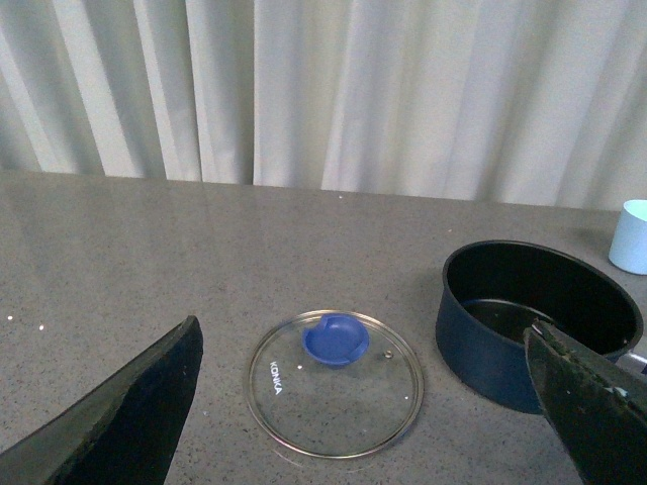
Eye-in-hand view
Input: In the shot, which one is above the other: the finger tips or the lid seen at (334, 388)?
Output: the finger tips
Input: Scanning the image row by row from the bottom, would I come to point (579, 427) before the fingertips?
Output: yep
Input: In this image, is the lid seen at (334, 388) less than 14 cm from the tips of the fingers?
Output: nope
